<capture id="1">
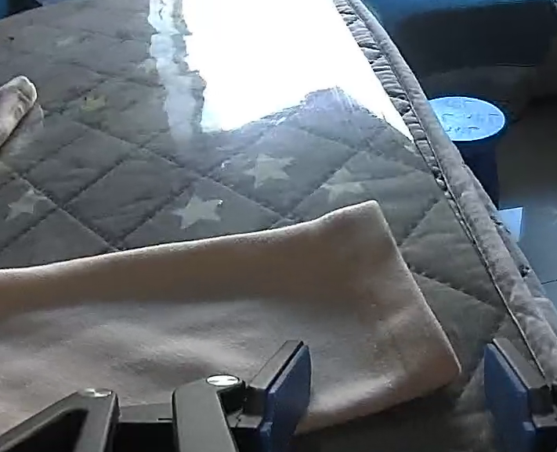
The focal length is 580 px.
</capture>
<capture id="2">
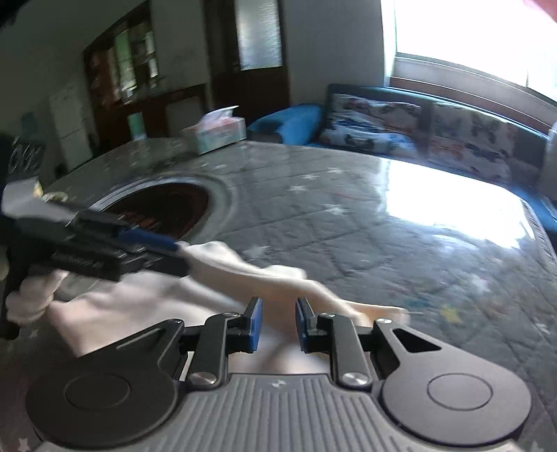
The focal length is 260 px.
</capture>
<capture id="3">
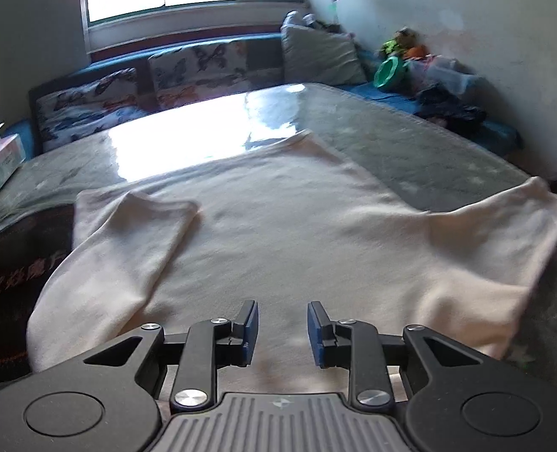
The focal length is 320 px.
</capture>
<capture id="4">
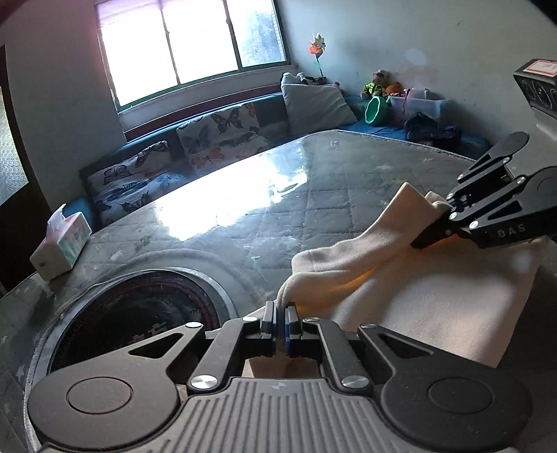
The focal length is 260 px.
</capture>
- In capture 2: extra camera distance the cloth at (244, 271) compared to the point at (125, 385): 13.4 cm
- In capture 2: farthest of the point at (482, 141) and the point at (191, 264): The point at (482, 141)
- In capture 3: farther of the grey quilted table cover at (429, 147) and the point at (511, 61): The point at (511, 61)
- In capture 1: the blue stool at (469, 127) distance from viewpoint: 112.1 cm
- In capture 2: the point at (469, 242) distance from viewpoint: 24.7 cm
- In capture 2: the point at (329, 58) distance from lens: 157.8 cm
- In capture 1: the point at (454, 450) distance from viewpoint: 14.5 cm
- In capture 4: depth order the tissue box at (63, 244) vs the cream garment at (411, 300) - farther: The tissue box
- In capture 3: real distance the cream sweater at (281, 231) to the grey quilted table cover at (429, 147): 28.0 cm
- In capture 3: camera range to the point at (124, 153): 40.1 cm
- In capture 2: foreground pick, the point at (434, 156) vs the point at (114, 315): The point at (114, 315)
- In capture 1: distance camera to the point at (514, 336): 17.1 cm
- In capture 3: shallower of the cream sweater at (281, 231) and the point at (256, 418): The point at (256, 418)
